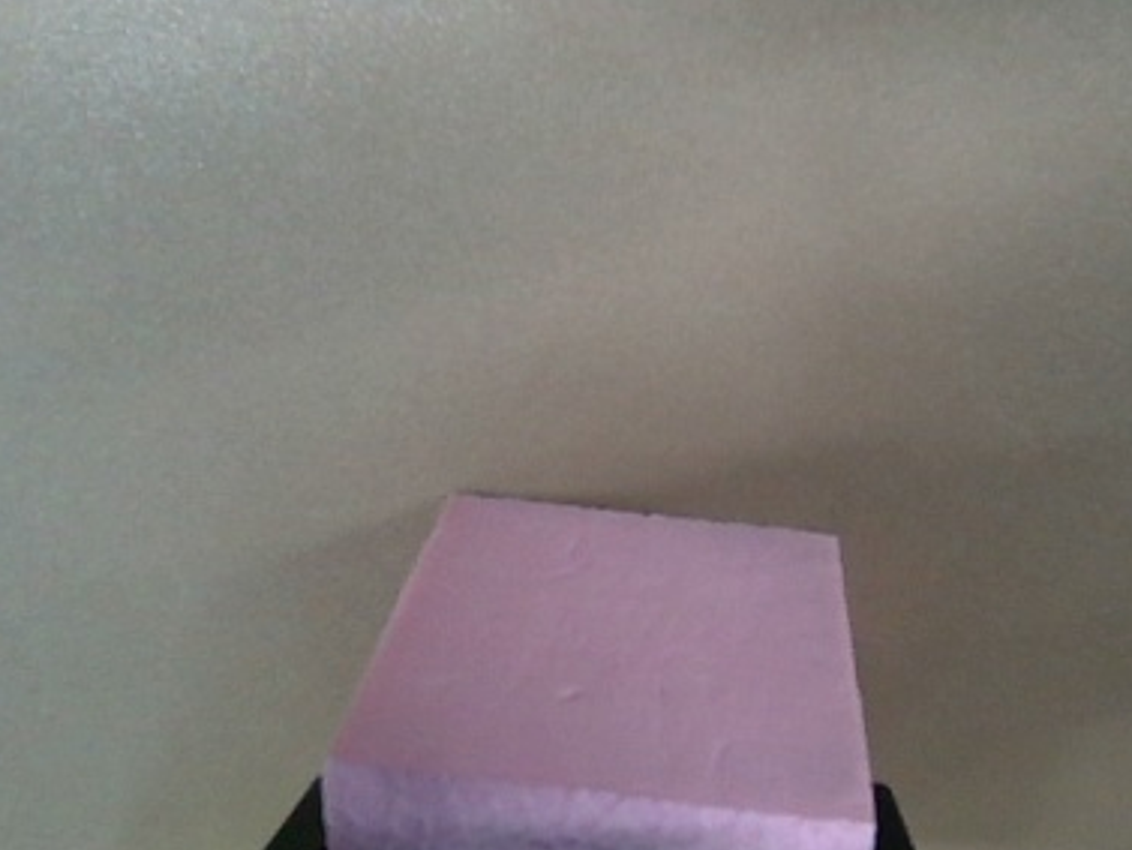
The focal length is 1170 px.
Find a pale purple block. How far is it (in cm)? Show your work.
Location: (599, 770)
Opposite edges: (328, 818), (872, 818)
Size in the image = 872 - 328 = 544 px
Real size ~ 6.0 cm
Distance = focal length * real size / size in the image = 1170 * 6.0 / 544 = 12.9 cm
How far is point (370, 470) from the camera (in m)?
0.179
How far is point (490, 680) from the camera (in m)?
0.140
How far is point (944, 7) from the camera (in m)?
0.145
